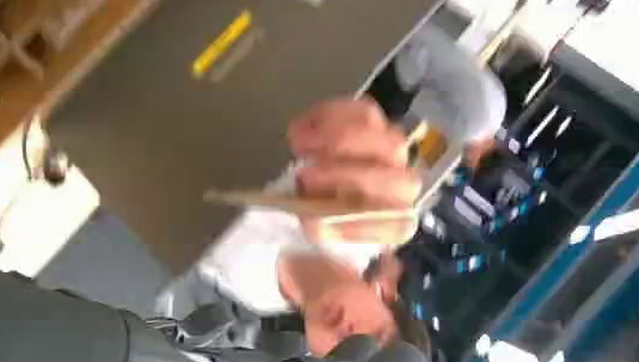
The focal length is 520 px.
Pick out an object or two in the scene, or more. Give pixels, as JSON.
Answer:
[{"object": "card", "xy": [284, 200]}]

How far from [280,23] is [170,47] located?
10.8 cm

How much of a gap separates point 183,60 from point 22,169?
24.8cm

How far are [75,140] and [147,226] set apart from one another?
0.129m

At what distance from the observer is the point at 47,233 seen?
2.223 ft

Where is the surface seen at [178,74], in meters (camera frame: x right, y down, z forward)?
(-0.128, -0.096, 0.466)

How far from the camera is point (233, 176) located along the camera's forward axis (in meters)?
0.412

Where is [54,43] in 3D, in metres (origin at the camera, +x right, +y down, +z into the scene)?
(-0.159, -0.083, 0.305)

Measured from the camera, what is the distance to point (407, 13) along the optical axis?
42.5cm

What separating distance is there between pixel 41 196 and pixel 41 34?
1.213ft

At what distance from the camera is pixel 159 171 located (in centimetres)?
43.2

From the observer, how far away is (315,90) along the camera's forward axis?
423 millimetres

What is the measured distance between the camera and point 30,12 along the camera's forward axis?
0.937 ft

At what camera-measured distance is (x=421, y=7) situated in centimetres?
42.2

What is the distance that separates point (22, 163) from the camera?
1.822 feet
